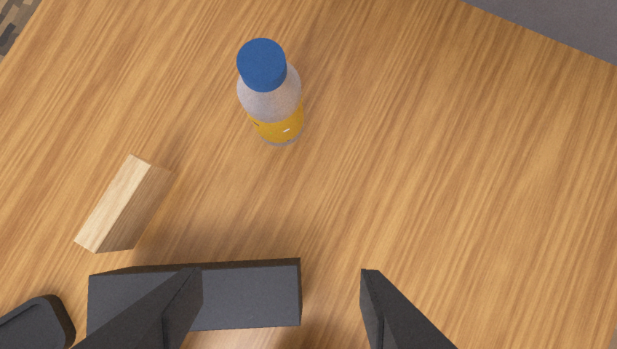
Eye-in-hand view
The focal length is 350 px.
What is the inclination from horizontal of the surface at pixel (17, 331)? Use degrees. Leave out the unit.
0
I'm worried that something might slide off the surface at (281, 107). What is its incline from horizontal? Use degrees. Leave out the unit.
68
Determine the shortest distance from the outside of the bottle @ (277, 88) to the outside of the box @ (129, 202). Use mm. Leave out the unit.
85
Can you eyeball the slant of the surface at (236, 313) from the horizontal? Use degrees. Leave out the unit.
0
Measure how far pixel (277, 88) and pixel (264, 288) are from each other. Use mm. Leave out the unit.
142
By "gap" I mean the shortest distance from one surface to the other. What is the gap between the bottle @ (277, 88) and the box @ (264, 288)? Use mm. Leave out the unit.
104
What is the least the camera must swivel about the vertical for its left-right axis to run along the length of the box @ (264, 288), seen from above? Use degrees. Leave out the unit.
3
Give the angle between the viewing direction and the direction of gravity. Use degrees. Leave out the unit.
9
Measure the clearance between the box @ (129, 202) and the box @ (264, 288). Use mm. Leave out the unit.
15
